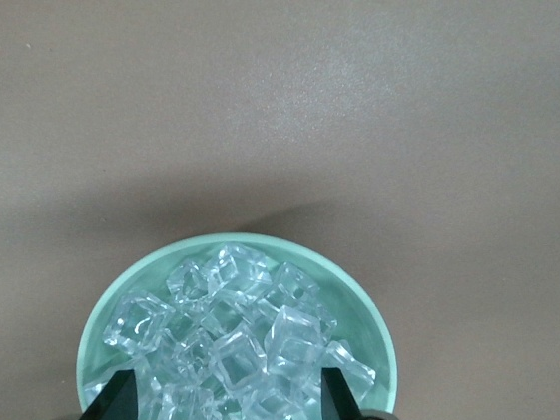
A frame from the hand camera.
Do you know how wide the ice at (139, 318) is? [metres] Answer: Approx. 0.023 m.
